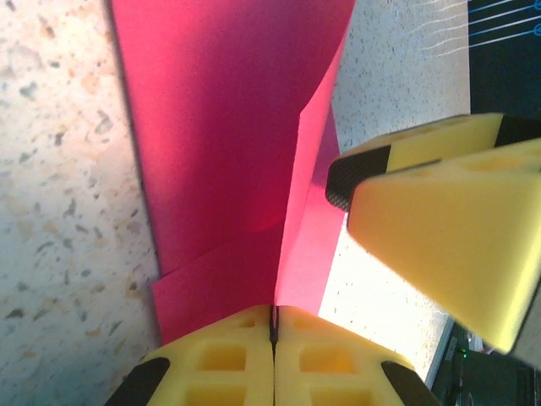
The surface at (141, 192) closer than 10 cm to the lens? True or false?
true

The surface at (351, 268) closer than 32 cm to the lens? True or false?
true

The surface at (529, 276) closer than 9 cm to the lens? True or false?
true

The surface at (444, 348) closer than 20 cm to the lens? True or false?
false

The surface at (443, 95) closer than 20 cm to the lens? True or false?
false

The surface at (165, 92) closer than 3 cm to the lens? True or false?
false

